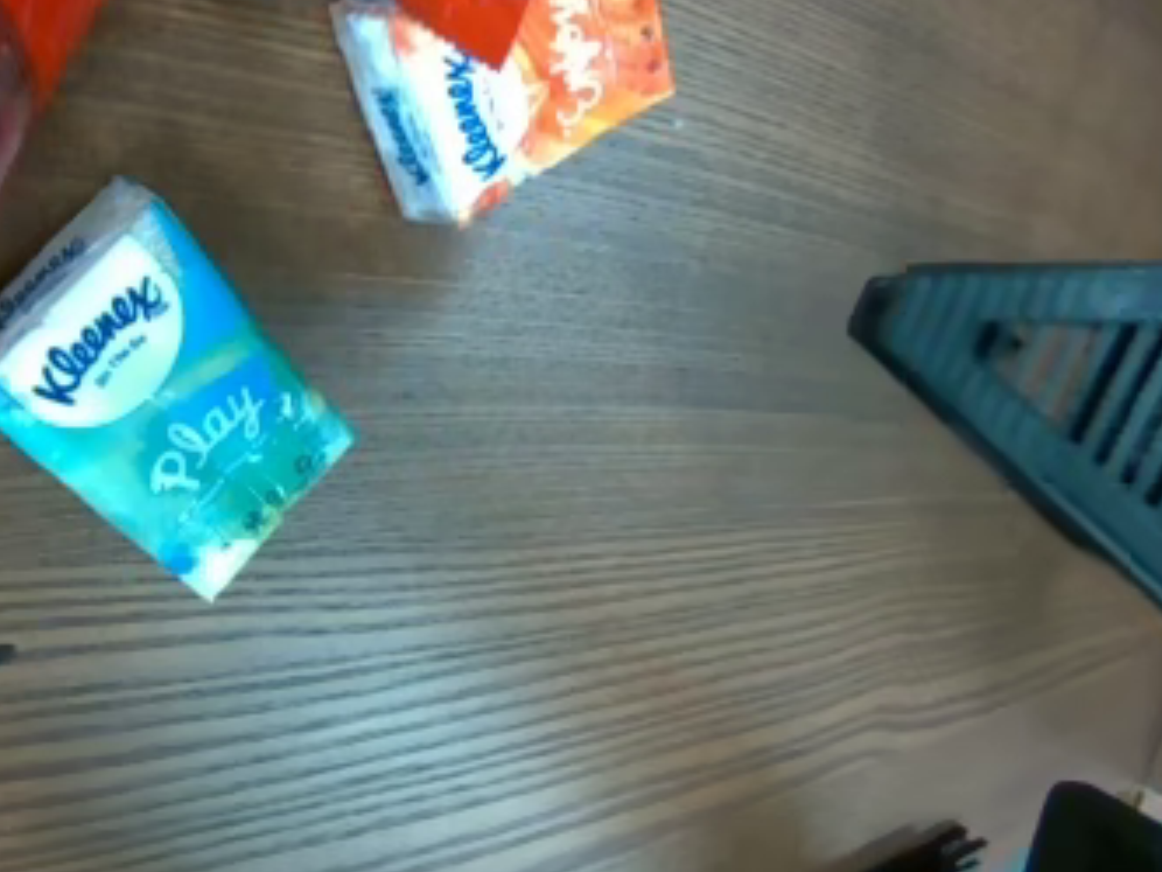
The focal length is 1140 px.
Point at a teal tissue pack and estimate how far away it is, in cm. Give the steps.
Pixel: (152, 386)
Edges: (28, 267), (282, 514)
Span in the image = sqrt((282 - 28)^2 + (514 - 267)^2) = 354 px
Physical span ≈ 7.2 cm
Distance = focal length * physical span / span in the image = 1140 * 7.2 / 354 = 23.2 cm
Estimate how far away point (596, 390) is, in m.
0.344
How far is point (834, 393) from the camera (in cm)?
43.1
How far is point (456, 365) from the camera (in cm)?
30.6
